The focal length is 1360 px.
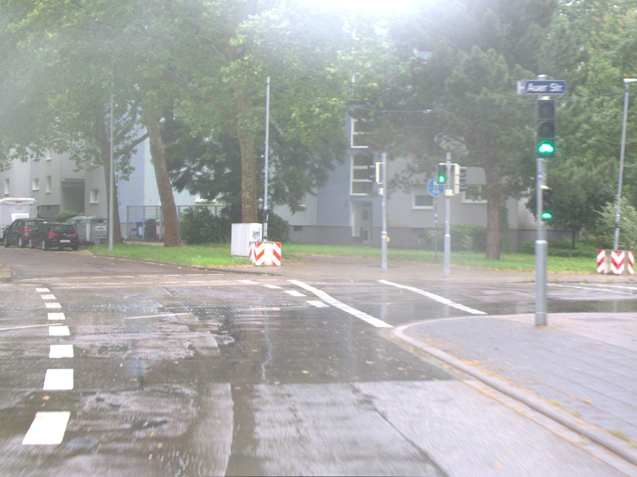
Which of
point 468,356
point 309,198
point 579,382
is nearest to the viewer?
point 579,382

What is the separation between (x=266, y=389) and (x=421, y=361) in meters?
3.09

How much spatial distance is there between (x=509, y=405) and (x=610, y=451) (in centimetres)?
209

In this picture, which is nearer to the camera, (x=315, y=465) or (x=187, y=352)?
(x=315, y=465)

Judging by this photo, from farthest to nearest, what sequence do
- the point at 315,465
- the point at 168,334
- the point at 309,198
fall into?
the point at 309,198 > the point at 168,334 > the point at 315,465

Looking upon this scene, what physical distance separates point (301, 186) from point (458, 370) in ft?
188

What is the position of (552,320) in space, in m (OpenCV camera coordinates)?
(3.24, 1.14, 19.00)

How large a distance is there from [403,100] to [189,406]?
125 feet

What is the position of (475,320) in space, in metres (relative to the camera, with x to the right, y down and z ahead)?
(2.37, 1.23, 20.58)

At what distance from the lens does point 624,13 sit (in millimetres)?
67462

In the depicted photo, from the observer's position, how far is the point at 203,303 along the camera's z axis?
23030 mm

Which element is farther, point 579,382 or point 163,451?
point 579,382

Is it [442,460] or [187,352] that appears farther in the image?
[187,352]

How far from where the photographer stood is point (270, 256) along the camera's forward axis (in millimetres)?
42919

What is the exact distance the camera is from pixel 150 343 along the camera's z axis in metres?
16.5

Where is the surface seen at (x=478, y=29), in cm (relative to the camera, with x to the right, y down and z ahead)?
(524, -680, 4466)

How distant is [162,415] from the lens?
10629 millimetres

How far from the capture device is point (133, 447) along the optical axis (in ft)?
29.9

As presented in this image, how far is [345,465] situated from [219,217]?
63.9 meters

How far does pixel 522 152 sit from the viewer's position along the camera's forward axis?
4349 centimetres

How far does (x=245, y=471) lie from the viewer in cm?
829

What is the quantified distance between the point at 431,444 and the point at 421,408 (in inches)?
67.4

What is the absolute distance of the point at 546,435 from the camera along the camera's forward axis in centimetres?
969
